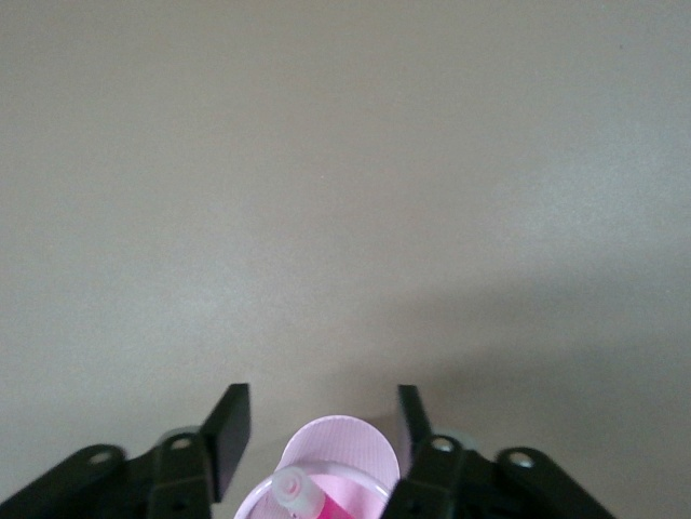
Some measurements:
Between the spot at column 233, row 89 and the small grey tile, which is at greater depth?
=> can't see any small grey tile
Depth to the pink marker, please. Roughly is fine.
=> around 18 centimetres
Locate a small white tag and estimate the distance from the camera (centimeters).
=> small white tag not found
